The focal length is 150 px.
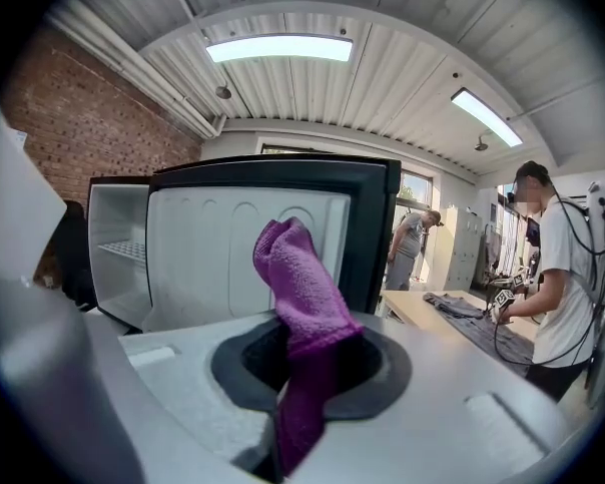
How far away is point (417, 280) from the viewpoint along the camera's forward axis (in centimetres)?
246.5

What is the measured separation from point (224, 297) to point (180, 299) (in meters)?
0.116

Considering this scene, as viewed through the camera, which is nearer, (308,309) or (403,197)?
(308,309)

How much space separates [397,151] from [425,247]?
1855mm

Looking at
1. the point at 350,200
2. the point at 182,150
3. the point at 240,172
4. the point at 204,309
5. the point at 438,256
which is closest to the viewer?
the point at 350,200

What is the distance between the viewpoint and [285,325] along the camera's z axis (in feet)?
0.288

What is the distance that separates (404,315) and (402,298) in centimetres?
24.6

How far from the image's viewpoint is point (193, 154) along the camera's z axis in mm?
1980

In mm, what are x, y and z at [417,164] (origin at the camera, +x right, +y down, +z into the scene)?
(2014, -1350, 2058)

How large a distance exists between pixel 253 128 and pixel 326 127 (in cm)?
113.6

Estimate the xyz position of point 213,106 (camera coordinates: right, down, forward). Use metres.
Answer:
(-1.371, -1.999, 1.611)

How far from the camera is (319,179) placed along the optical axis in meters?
0.120

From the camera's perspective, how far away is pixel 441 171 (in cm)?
197.5

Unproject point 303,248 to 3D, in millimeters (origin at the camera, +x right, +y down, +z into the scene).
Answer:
(0, 5, 113)

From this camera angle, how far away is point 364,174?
0.353 feet

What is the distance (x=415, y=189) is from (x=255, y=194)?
3226 mm

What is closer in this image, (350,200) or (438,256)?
(350,200)

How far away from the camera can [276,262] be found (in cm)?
11.0

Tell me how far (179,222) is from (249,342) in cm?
21.8

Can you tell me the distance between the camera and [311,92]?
4.361ft

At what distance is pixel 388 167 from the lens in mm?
102

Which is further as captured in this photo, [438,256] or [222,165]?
[438,256]

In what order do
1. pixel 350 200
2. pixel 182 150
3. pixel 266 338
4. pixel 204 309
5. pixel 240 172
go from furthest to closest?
pixel 182 150
pixel 204 309
pixel 240 172
pixel 350 200
pixel 266 338
